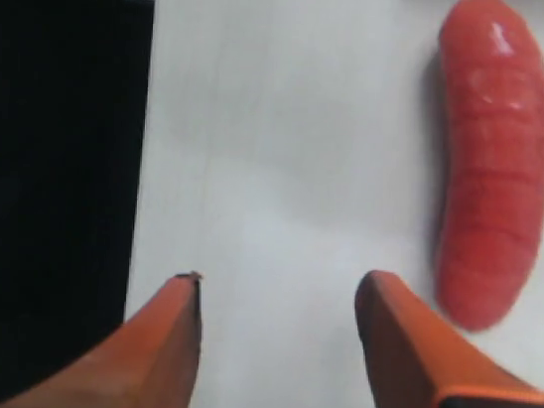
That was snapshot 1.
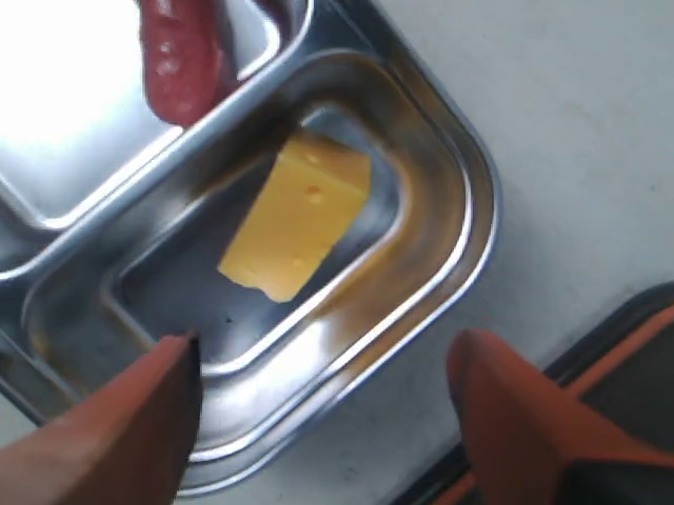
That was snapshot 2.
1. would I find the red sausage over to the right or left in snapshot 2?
left
